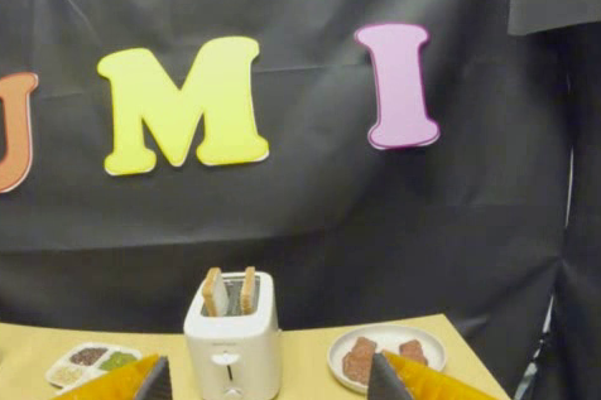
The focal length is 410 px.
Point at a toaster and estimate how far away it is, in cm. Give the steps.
Location: (232, 345)
Endpoints: (188, 345), (278, 336)
Size in pixels = √((278 − 188)² + (345 − 336)²) = 90 px
Physical size ≈ 12.5 cm
Depth = focal length × physical size ÷ size in pixels = 410 × 12.5 ÷ 90 = 56.9 cm
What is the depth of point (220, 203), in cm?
86.8
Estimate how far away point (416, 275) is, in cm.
90.0
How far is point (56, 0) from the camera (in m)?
0.777
